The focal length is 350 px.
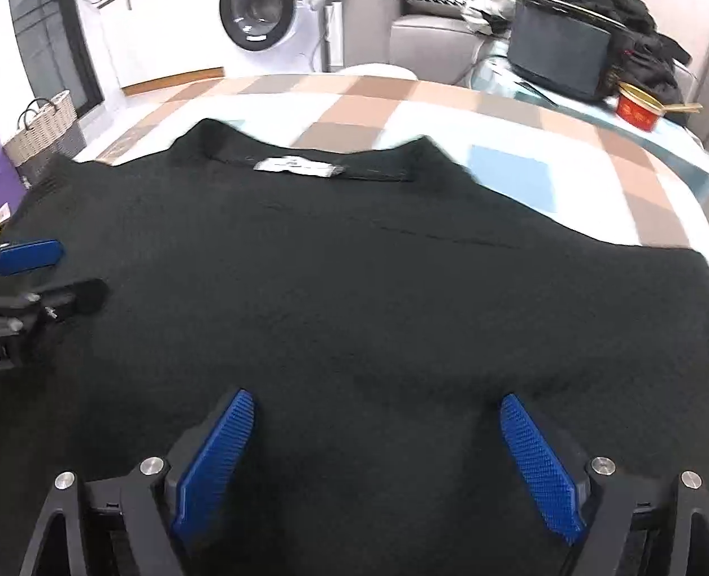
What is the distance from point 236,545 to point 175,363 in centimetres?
7.8

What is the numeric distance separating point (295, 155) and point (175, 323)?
0.155 m

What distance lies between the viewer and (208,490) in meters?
0.071

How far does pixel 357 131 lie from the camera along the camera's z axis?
10.62 inches

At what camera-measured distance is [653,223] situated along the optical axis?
0.629ft

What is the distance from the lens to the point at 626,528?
3.8 centimetres

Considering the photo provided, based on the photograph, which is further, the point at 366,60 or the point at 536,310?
the point at 366,60

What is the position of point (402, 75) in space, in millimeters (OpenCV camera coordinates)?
(166, -794, 1105)

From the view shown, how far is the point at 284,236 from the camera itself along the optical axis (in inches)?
6.81

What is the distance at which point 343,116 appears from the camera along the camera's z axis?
289 mm

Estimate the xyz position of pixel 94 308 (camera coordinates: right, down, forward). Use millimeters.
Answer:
(-144, 9, 152)

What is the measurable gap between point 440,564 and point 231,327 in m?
0.122

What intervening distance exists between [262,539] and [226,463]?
3.6cm

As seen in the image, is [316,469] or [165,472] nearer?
[165,472]

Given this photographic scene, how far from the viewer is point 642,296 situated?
13.1 cm

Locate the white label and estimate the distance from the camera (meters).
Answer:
(295,166), 0.228 meters

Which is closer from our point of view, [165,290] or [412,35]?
[165,290]

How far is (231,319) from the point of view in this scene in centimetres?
14.3
